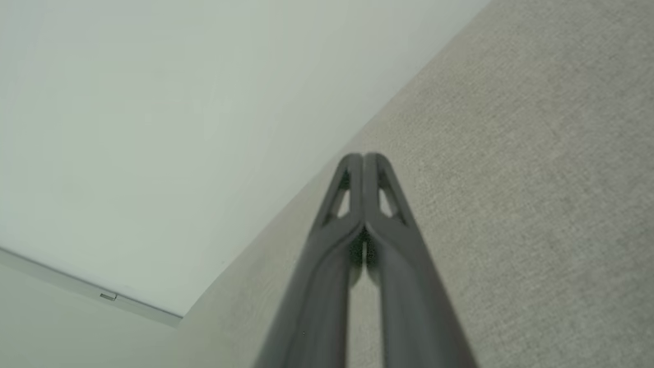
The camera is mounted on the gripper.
Query: The point at (442, 130) is it farther from camera than the point at (598, 310)? True or false?
Result: true
Query: I need to know which of the point at (544, 46) and the point at (181, 58) is farther from the camera.
Result: the point at (181, 58)
Query: distance from camera to the point at (626, 253) in millimeters? Roughly is fine.
Result: 159 mm
Query: the point at (602, 197) or the point at (170, 178) nearer to camera
Result: the point at (602, 197)
Query: how far between the point at (181, 58) and the point at (602, 197)
I need it in millimeters. Roughly is fine.
Result: 638 mm
Query: Could you tell me how far apart the point at (544, 46) and the point at (442, 130) really are in millimeters? Roughly is fine.
Result: 95 mm
